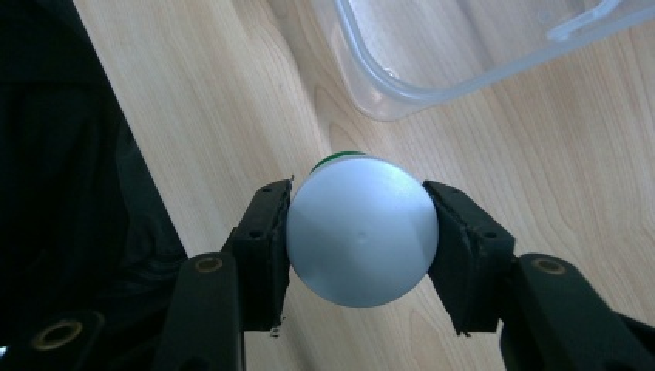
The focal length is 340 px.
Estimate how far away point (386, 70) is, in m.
0.235
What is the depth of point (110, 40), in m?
0.234
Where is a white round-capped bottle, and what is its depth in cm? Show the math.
Position in the image: (359, 231)
Edges: (362, 155), (362, 306)
Apparent size = 306 - 155 = 151 px
Physical size: about 3.9 cm
Distance from the camera = focal length * physical size / apparent size = 340 * 3.9 / 151 = 8.8 cm
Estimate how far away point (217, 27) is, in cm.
23.3
